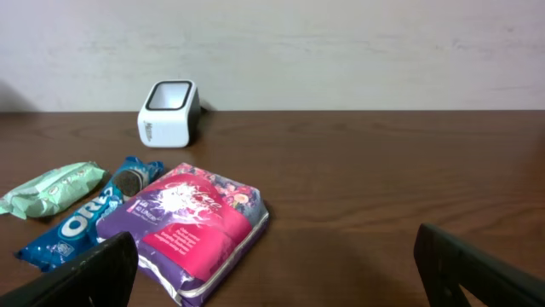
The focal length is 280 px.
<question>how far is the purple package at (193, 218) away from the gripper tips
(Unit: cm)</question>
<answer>17.7 centimeters</answer>
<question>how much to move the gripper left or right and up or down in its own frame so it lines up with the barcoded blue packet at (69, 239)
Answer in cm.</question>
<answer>left by 20.3 centimeters and down by 12.3 centimeters</answer>
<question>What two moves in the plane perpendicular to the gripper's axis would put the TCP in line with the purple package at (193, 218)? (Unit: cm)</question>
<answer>left by 7.1 centimeters and down by 9.1 centimeters</answer>
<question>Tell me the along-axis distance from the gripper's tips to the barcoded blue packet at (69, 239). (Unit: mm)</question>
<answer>141 millimeters</answer>
